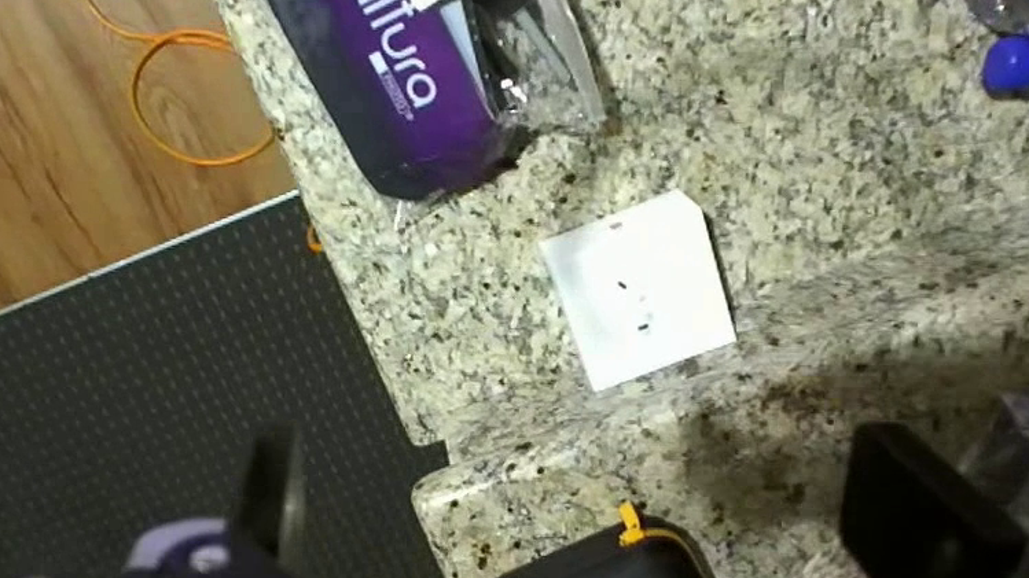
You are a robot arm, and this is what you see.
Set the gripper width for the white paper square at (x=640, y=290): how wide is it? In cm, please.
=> Approx. 10.2 cm.
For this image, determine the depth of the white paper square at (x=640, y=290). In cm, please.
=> Approx. 68.7 cm.
